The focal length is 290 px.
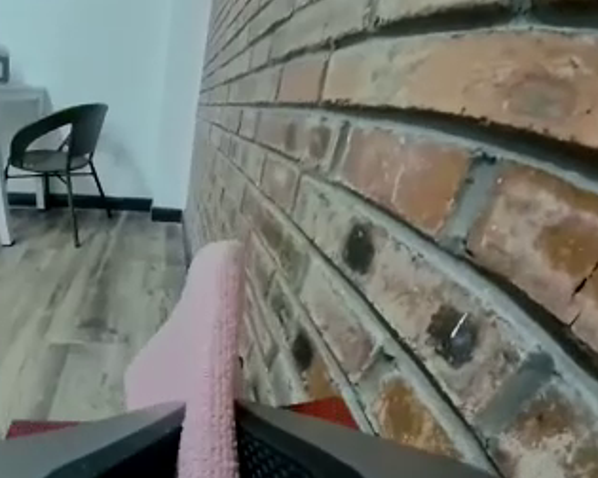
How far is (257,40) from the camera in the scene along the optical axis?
1.520ft

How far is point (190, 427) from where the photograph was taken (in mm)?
74

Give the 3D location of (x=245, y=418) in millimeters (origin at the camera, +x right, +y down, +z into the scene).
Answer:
(-14, 57, 81)

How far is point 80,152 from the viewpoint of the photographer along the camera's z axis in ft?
3.575

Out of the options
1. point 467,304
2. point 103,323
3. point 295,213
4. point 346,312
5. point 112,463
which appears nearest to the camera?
point 112,463

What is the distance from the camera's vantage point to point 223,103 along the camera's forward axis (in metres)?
0.719

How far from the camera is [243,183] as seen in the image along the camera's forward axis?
1.596ft

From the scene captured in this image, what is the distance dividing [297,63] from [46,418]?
85.9cm

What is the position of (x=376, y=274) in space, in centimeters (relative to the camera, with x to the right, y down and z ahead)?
(5.0, 2.2, 18.9)

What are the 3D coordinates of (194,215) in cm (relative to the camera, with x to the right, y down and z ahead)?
(-42.2, -10.4, 112.2)

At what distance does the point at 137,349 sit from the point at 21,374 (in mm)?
350

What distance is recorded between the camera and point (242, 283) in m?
0.120

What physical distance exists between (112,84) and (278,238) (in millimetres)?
1612

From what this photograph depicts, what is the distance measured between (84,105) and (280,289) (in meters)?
1.279

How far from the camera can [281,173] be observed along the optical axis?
13.39 inches

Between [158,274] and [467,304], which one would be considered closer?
[467,304]

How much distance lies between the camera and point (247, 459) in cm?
7.0

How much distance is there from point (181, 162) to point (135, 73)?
1.891 feet

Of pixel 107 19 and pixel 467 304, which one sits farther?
pixel 107 19

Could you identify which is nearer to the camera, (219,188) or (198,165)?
(219,188)

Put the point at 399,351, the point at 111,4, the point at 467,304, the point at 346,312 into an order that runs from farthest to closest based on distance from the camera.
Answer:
the point at 111,4 > the point at 346,312 > the point at 399,351 > the point at 467,304

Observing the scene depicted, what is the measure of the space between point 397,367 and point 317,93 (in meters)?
0.241

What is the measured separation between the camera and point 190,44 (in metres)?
1.285
